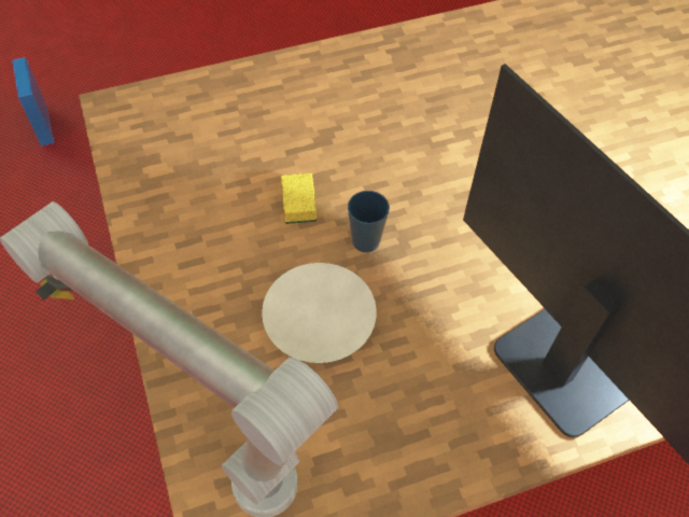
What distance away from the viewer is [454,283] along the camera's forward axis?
1.48 m

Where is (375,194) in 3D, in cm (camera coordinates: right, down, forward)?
(5.8, -12.2, 145.3)

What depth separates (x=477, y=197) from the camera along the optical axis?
1344mm

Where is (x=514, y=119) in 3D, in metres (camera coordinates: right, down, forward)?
(0.253, -0.208, 1.144)

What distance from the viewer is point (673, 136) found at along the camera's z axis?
1.69 m

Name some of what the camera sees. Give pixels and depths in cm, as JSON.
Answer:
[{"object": "monitor", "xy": [584, 270], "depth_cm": 117.5}, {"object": "plate", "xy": [319, 312], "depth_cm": 143.0}, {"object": "cup", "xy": [367, 212], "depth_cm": 149.6}, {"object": "sponge", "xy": [298, 198], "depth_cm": 153.3}]

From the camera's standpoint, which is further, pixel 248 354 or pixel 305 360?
pixel 305 360

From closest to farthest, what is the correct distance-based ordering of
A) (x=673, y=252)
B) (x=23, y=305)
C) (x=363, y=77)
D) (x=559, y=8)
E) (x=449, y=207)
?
(x=673, y=252), (x=449, y=207), (x=363, y=77), (x=559, y=8), (x=23, y=305)

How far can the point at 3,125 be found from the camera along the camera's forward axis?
2.52 meters

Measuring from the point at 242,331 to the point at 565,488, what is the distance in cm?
98.5

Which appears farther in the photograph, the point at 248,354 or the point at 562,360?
the point at 562,360

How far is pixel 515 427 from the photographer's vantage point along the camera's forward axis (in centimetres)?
131.9

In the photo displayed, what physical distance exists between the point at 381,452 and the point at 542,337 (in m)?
0.37

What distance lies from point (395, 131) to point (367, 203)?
0.920 ft

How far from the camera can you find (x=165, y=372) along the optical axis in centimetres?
136.4

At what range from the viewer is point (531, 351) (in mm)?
1387

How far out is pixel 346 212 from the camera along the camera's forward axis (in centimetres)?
156.3

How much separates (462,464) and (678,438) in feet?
1.11
